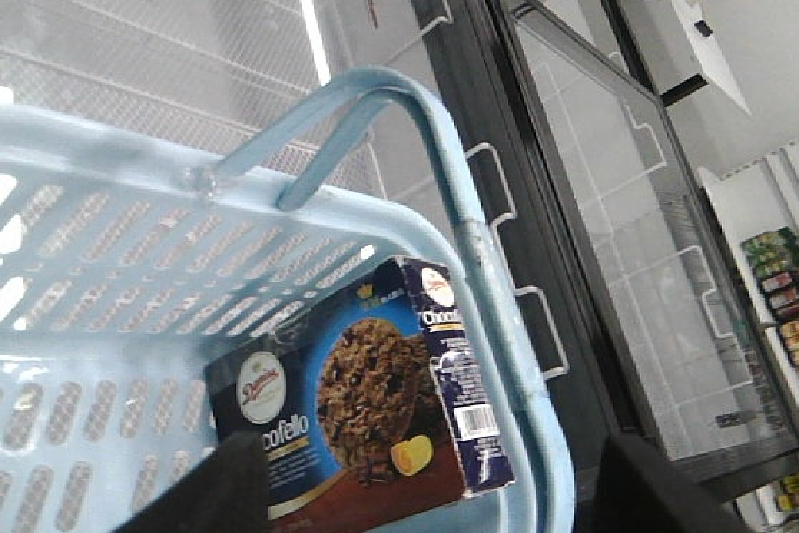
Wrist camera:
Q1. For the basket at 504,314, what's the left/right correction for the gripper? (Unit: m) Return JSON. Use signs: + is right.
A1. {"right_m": 0.019}

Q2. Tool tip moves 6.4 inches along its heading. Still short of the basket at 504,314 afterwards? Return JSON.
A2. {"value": false}

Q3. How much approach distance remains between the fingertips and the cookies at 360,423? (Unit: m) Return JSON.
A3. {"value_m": 0.194}

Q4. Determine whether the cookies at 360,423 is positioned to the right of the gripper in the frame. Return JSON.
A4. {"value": false}

